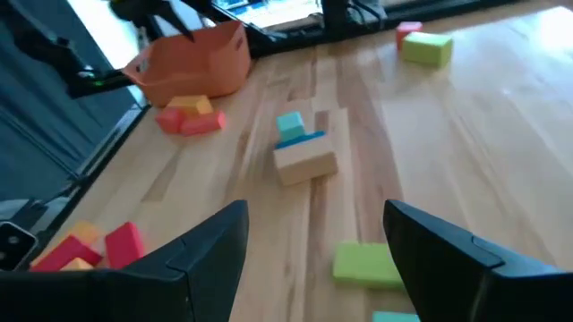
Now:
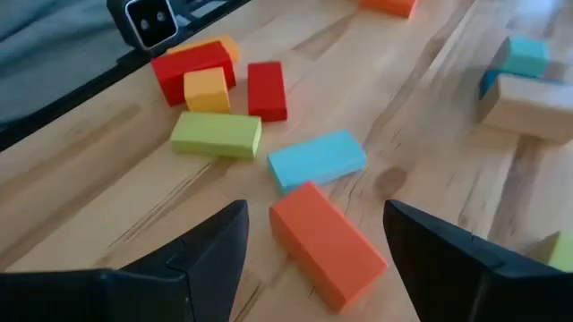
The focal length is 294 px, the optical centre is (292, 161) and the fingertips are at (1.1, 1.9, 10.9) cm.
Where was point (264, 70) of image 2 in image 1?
[118, 235]
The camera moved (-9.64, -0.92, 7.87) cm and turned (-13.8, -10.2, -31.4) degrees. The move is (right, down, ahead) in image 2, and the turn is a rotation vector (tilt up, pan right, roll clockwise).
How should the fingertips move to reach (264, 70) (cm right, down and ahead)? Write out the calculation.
Match in image 1: (118, 235)
Lens distortion: small
Corrected for the turn = (118, 235) rotated by (13.8, 10.2, 31.4) degrees = (186, 84)
Shift in x = 186 - 264 = -78 px
Pixels from centre = 186 - 292 = -106 px
Depth = (focal length · move right - pixels from centre · move ahead) / shift = (294 · (-9.64) - (-106) · 7.87) / (-78) = (-2834.16 - (-834.22)) / (-78) = -1999.94 / (-78) = 25.6 cm
Right of the camera = (x - centre x) · depth / focal length = (264 - 292) · 25.6 / 294 = -2.4 cm
Down from the camera = (y - centre y) · depth / focal length = (70 - 161) · 25.6 / 294 = -7.9 cm
Offset = (right, down, depth) - fingertips = (-2.4, -7.9, 25.6) - (1.1, 1.9, 10.9) = (-3.5, -9.8, 14.7) cm
Between the fingers? no
